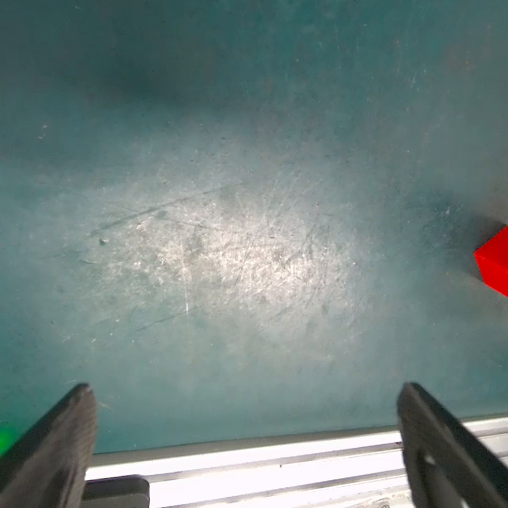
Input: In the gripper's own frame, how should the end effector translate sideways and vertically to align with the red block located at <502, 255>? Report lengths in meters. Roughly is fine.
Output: 0.17 m to the right, 0.04 m down
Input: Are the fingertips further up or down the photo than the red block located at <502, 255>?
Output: Down
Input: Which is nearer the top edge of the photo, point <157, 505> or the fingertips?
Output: The fingertips
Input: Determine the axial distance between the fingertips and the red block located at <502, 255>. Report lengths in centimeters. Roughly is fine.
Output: Approximately 13 cm
